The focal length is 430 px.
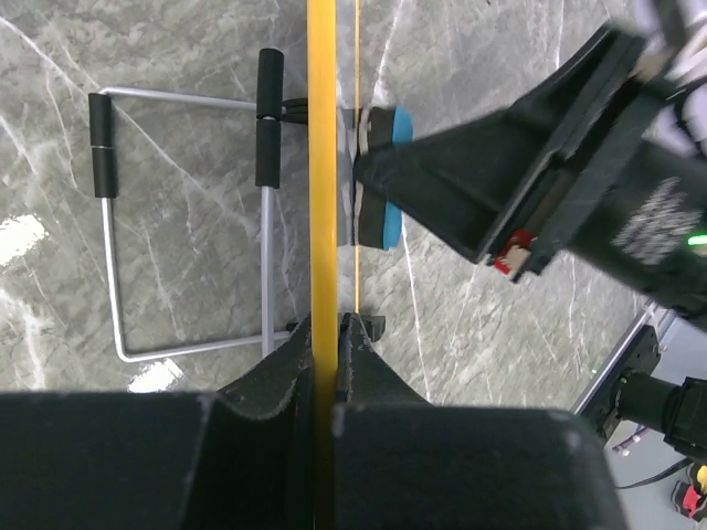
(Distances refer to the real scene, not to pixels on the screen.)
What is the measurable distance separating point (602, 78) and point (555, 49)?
1.078 ft

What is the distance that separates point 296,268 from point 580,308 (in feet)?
1.205

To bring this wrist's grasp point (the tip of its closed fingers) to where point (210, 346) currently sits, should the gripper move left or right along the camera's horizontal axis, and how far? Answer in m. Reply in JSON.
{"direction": "left", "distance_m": 0.085}

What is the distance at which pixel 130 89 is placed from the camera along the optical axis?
0.772ft

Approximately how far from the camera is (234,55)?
0.262m

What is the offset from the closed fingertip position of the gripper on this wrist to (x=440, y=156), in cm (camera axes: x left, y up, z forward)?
(-4.5, 6.7, 4.2)

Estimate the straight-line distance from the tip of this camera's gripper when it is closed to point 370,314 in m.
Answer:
0.194

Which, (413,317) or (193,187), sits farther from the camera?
(413,317)

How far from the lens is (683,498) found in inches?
28.15

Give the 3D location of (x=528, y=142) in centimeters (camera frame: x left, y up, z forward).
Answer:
(-7.1, 5.0, 17.3)

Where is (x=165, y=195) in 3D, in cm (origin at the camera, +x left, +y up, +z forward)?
(10.9, 4.2, 25.2)

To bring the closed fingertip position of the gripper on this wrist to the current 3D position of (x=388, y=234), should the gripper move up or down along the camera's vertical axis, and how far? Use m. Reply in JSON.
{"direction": "up", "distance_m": 0.034}

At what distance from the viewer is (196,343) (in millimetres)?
273

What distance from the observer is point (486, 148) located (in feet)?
0.596

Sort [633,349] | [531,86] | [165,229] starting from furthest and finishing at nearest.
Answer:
[633,349], [531,86], [165,229]

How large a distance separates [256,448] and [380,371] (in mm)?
47

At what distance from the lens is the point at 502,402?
446 mm

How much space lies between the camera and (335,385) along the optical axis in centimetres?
9.0

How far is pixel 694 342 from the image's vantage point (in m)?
0.688

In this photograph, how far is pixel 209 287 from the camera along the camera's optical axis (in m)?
0.273

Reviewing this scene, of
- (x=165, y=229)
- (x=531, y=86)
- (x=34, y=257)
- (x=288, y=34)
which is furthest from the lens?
(x=531, y=86)

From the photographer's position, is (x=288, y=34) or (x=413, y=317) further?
(x=413, y=317)

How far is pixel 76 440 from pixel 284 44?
29.2 cm

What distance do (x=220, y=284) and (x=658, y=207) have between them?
0.762 feet

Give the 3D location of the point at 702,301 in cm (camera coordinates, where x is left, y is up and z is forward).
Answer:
(-12.9, -1.3, 15.7)

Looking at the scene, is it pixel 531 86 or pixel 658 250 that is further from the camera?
pixel 531 86

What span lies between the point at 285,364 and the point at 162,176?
0.196m
